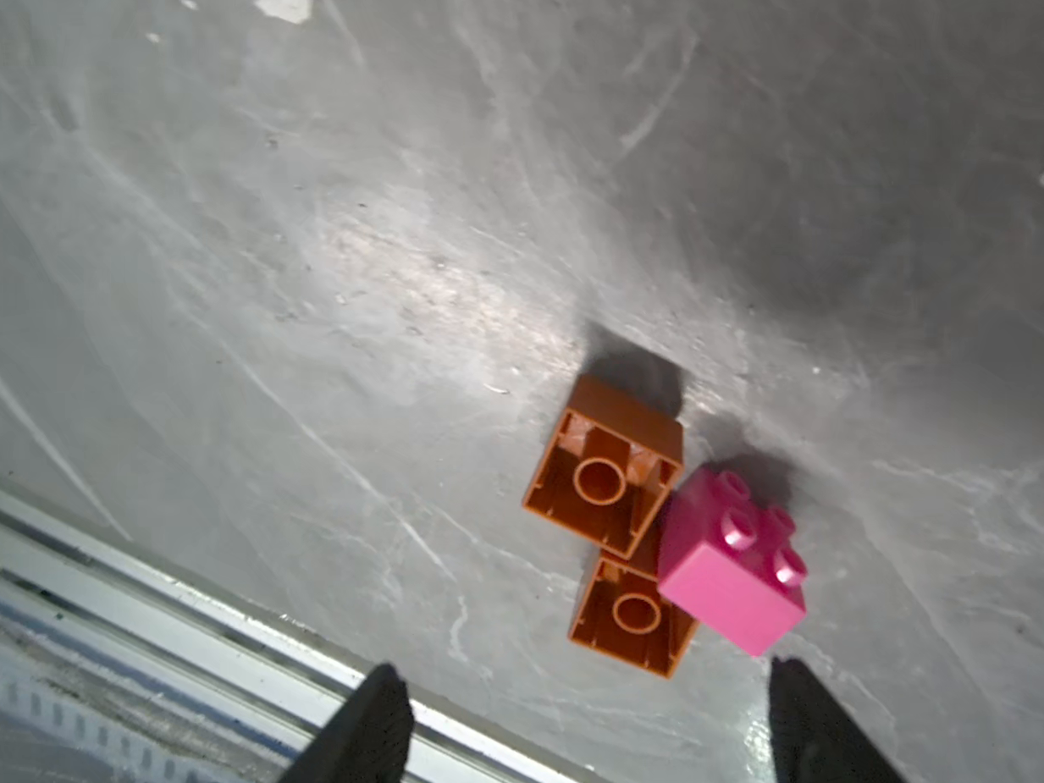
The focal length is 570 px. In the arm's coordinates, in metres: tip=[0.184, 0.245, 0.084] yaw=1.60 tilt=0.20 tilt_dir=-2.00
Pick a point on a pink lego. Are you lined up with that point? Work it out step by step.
Pink lego: at (733, 572)
Where the gripper would land: (624, 496)
Offset right in the image ≈ 0.028 m
Offset up in the image ≈ -0.010 m
Image right, in the arm's axes = (cos(yaw), sin(yaw)) = (cos(1.60), sin(1.60)) = (-0.029, 1.000)
Image up, in the arm's axes = (-sin(yaw), cos(yaw)) = (-1.000, -0.029)
Move = offset right × image right + offset up × image up = 0.028 × (-0.029, 1.000) + (-0.010) × (-1.000, -0.029) = (0.009, 0.028) m
Goal = tip + move = (0.184, 0.245) + (0.009, 0.028) = (0.193, 0.273) m
Distance to move = √(0.009² + 0.028²) = 0.029 m
Lined up (within 0.02 m)? 0.029 ≥ 0.02, so no
